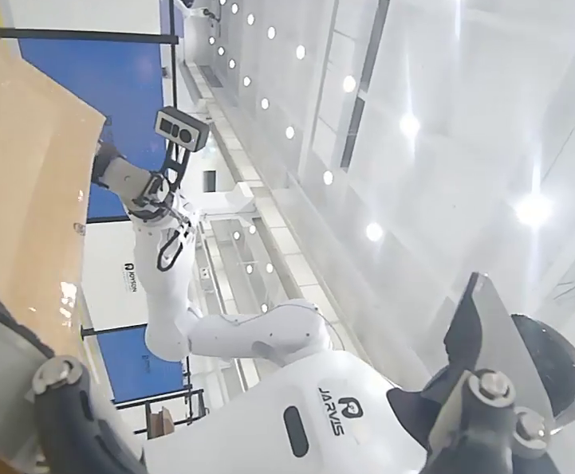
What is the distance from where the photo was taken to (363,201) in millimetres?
6189

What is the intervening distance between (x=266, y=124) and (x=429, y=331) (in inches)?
199.59

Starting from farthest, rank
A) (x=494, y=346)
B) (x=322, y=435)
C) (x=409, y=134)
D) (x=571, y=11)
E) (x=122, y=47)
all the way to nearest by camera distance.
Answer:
(x=409, y=134)
(x=571, y=11)
(x=122, y=47)
(x=322, y=435)
(x=494, y=346)

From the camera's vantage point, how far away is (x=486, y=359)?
85 millimetres

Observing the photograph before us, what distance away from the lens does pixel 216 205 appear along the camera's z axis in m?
7.293

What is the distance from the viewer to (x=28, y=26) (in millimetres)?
2459

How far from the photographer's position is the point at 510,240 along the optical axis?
438.7cm

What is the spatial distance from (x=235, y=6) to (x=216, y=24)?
0.490m

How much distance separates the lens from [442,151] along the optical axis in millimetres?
4980

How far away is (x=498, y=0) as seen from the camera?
4269mm

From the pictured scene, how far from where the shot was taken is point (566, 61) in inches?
149.10

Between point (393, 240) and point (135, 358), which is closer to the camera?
point (135, 358)

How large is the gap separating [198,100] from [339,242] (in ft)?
12.802

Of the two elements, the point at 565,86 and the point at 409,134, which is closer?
the point at 565,86

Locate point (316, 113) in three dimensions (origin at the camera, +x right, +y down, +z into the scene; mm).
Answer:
(497, -2136, 6760)

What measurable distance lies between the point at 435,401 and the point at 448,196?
4806 millimetres

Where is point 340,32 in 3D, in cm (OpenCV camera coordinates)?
(82.9, -322.3, 616.1)

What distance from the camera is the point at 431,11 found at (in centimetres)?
492.0

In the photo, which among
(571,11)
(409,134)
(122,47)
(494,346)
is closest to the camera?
(494,346)

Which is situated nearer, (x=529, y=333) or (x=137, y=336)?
(x=529, y=333)

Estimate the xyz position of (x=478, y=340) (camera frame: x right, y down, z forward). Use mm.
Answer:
(47, 25, 91)

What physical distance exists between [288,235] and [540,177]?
13.984 ft

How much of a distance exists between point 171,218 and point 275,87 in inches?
295.93
